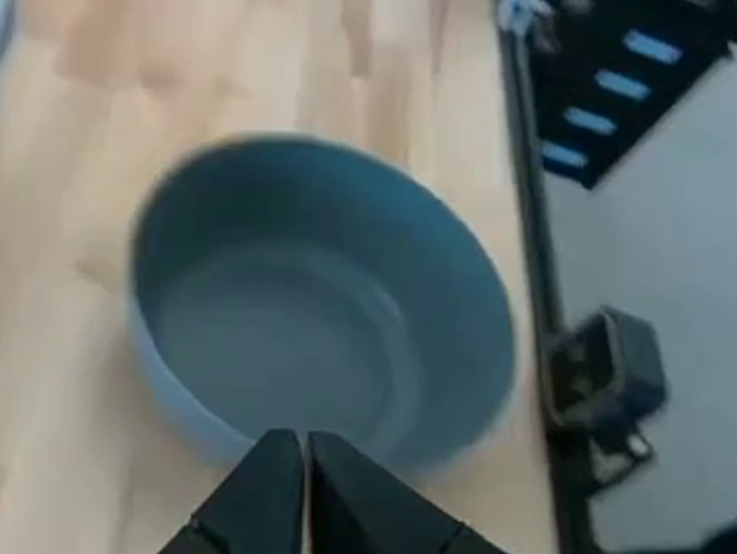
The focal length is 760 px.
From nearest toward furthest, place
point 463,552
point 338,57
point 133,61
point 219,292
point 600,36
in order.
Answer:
point 463,552 → point 219,292 → point 133,61 → point 338,57 → point 600,36

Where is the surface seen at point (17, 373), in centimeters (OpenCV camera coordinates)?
(-14.5, 4.0, 29.1)

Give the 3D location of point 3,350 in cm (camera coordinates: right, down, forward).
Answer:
(-15.3, 3.0, 29.4)

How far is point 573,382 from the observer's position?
36.7cm

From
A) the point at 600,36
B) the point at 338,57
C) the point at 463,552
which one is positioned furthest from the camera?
the point at 600,36

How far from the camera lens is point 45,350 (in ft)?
0.99

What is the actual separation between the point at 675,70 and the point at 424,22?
0.861ft

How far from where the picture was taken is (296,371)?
0.36 m

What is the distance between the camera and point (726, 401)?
5.252 feet

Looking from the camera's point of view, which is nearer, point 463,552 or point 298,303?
point 463,552

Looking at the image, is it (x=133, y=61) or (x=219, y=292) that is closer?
(x=219, y=292)

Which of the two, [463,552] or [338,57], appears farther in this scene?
[338,57]

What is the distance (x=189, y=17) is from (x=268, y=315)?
0.729ft

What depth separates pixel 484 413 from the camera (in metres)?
0.31

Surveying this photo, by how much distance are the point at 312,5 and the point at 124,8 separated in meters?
0.14

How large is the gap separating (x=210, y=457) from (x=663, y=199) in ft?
6.03

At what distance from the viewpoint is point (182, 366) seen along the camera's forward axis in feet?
1.07

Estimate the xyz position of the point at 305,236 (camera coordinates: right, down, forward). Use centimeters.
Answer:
(-3.2, -2.0, 37.5)

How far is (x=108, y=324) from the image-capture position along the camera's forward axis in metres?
0.33

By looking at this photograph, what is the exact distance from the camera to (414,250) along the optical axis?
366 millimetres

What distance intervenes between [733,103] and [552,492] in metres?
2.30

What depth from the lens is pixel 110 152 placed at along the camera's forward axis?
38.4 centimetres

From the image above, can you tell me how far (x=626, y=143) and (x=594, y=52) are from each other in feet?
0.34
